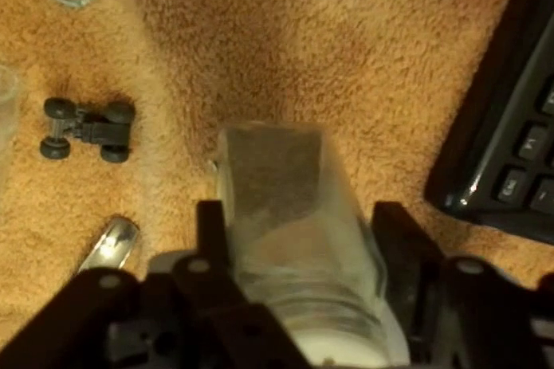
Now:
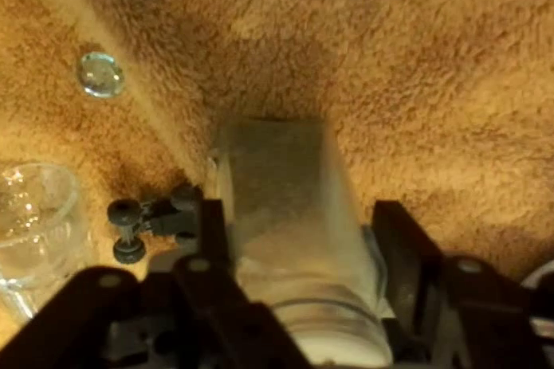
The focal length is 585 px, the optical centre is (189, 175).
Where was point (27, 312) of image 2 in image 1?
out of view
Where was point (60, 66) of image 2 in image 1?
out of view
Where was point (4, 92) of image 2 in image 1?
out of view
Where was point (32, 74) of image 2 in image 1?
out of view
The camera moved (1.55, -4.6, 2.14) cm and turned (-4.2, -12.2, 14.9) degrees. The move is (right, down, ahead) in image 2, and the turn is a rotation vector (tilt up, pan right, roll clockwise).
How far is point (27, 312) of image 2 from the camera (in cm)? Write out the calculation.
Match in image 1: out of view, so can't triangulate
Depth by eye ≈ 23.0 cm
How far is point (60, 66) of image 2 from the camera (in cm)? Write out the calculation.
Match in image 1: out of view, so can't triangulate
Depth by eye ≈ 22.5 cm
